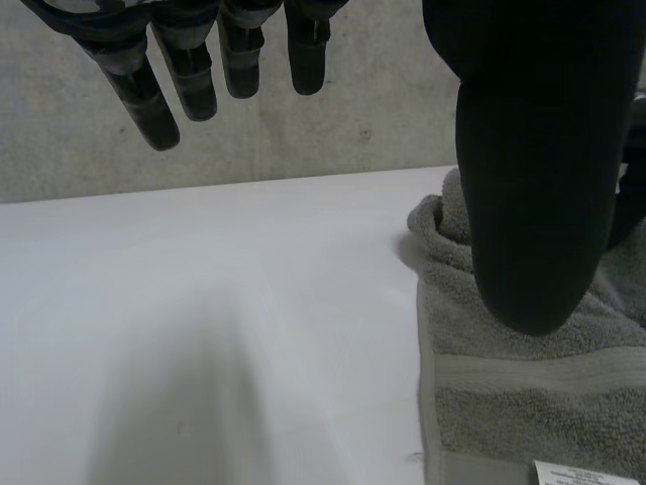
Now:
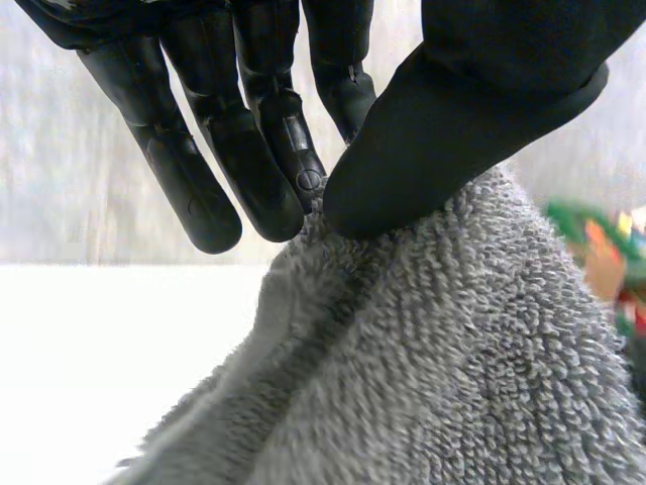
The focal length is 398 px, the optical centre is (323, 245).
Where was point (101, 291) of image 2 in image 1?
[270, 195]
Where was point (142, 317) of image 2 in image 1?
[310, 211]
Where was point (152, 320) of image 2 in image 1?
[319, 213]
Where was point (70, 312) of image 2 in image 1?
[253, 212]
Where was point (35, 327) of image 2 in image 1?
[234, 223]
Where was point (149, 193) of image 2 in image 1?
[293, 104]
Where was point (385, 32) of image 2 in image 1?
out of view
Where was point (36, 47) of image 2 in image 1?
out of view
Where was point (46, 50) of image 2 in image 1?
out of view
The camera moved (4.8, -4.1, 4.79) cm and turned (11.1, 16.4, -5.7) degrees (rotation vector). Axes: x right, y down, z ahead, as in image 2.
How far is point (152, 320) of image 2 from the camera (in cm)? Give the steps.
In image 1: (319, 213)
Lens distortion: small
With the camera's turn undone = (319, 213) rotated by (-11.1, -16.4, 5.7) degrees = (201, 285)
Parallax in x = 201 - 152 = 49 px
Pixels from centre = 201 - 323 = -122 px
Depth = (focal length · move right - pixels from centre · move ahead) / parallax = (398 · 4.8 - (-122) · 4.79) / 49 = (1910.4 - (-584.38)) / 49 = 2494.78 / 49 = 50.9 cm
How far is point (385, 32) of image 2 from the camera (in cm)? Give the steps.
In image 1: out of view, so can't triangulate
Depth ≈ 78.1 cm
